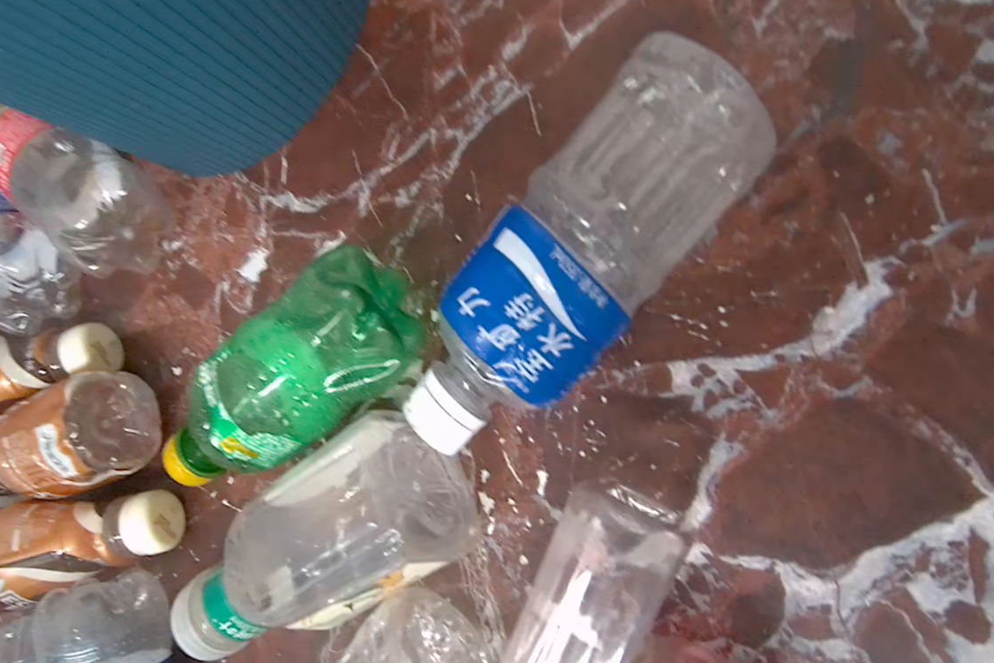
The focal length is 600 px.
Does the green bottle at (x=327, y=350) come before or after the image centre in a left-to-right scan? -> before
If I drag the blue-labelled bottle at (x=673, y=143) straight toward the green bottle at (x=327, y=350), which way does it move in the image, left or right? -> left
